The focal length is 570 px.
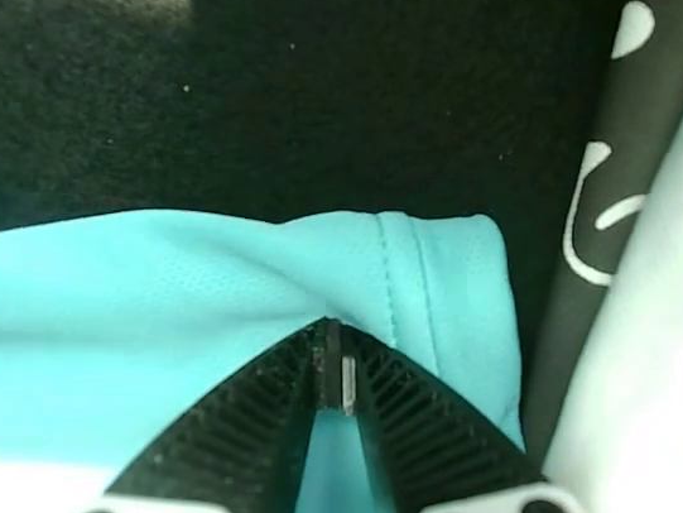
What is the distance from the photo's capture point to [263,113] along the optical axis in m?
0.134

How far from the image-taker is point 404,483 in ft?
0.289

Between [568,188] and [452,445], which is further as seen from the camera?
[568,188]

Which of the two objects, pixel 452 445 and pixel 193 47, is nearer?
pixel 452 445

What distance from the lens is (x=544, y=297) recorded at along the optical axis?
0.448 ft

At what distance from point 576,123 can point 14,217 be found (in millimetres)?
134

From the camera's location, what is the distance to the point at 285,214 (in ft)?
0.450

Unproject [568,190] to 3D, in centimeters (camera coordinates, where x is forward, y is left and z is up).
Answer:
(13.5, -5.4, 1.6)

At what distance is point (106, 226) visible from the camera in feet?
0.431

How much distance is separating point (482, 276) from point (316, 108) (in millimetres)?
55

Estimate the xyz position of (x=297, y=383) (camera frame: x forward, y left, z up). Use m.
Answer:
(0.111, 0.008, -0.024)

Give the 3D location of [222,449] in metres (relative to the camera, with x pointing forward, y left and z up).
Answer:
(0.093, 0.019, -0.031)

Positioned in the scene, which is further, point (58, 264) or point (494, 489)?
point (58, 264)

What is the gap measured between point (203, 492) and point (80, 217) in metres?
0.080

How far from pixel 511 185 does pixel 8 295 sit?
11.7cm

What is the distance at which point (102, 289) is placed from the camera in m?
0.130

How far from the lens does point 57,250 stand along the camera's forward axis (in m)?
0.130

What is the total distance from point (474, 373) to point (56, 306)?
0.095m

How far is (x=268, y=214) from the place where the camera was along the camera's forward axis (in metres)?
0.137

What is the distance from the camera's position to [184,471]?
0.088 meters

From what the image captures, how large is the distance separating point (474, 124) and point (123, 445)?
0.107 meters
